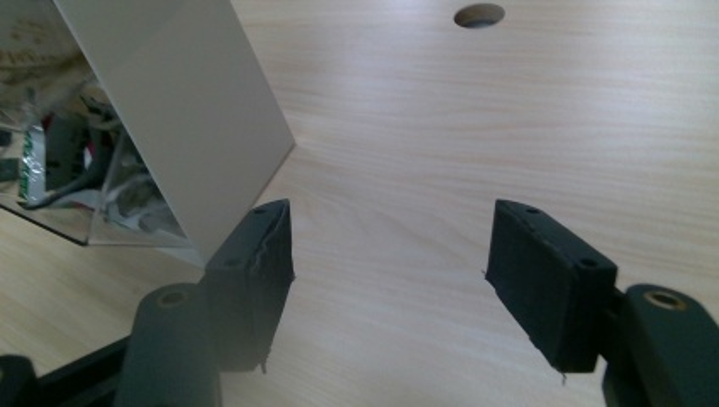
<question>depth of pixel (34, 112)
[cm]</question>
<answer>16.3</answer>
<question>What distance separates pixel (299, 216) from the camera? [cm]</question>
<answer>26.5</answer>
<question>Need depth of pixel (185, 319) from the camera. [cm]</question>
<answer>6.1</answer>
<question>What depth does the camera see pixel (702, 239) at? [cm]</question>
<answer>19.5</answer>
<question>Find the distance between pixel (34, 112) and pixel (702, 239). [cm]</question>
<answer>33.4</answer>
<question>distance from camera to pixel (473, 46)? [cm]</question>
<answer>34.1</answer>
